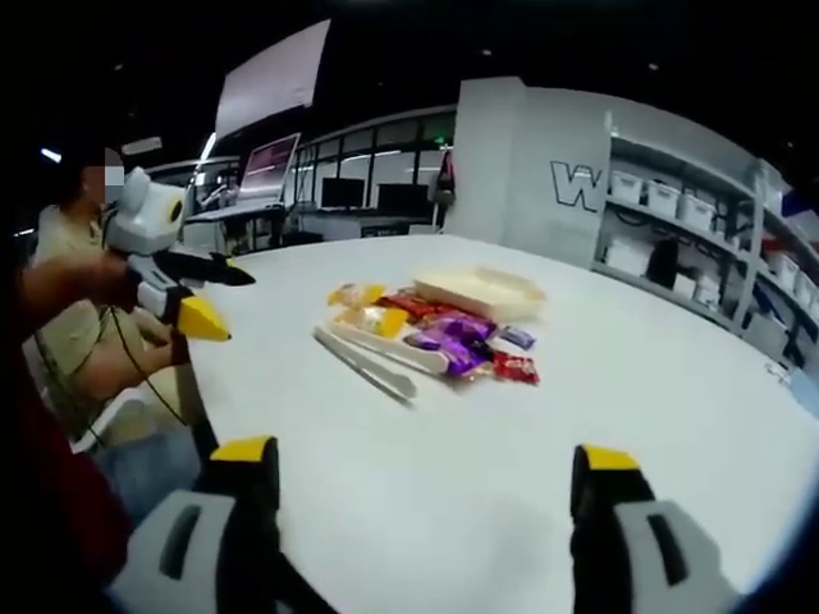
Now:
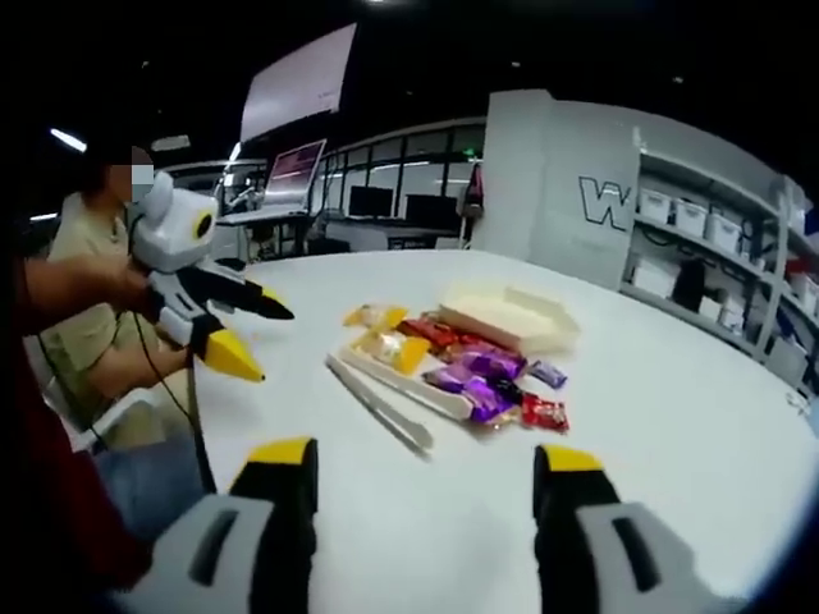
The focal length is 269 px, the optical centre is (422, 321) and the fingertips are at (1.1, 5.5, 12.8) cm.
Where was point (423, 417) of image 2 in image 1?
[405, 372]
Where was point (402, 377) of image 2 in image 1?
[384, 341]
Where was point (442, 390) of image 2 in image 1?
[420, 349]
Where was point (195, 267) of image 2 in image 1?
[168, 251]
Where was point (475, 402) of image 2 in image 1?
[451, 357]
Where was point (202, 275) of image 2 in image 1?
[175, 257]
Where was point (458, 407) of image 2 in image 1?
[436, 363]
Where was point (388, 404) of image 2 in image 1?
[373, 363]
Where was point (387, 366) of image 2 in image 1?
[369, 333]
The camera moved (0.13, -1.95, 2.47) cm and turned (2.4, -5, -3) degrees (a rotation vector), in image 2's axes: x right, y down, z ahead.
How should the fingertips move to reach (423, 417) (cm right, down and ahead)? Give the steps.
Same point in image 1: (405, 372)
Lens distortion: too large to triangulate
Depth ~ 19.3 cm
Right of the camera ~ 0.1 cm
Down from the camera ~ 7.2 cm
From the fingertips = (right, down, depth) - fingertips = (0.1, 7.2, 19.3) - (1.1, 5.5, 12.8) = (-1.0, 1.7, 6.5) cm
Between the fingers? no
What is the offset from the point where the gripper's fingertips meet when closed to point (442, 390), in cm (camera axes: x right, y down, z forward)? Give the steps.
Same point in image 1: (420, 349)
Lens distortion: too large to triangulate
Depth ~ 19.7 cm
Right of the camera ~ 1.5 cm
Down from the camera ~ 5.2 cm
From the fingertips = (right, down, depth) - fingertips = (1.5, 5.2, 19.7) - (1.1, 5.5, 12.8) = (0.4, -0.3, 6.9) cm
Between the fingers? no
